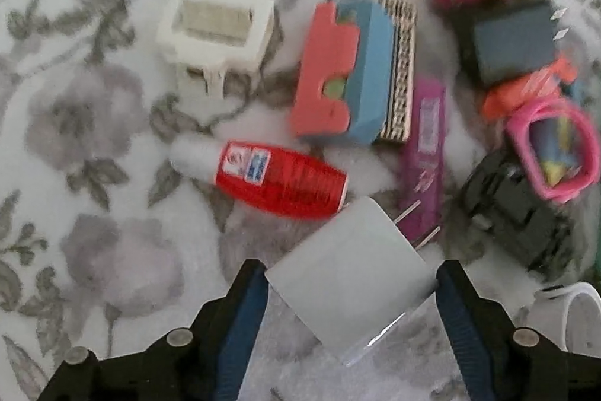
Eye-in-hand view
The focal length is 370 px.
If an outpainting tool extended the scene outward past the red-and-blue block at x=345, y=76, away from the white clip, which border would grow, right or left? right
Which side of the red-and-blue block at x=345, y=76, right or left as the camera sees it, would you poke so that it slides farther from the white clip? left
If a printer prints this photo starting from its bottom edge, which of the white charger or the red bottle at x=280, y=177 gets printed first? the white charger
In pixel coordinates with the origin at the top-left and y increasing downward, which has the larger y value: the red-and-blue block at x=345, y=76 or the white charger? the white charger
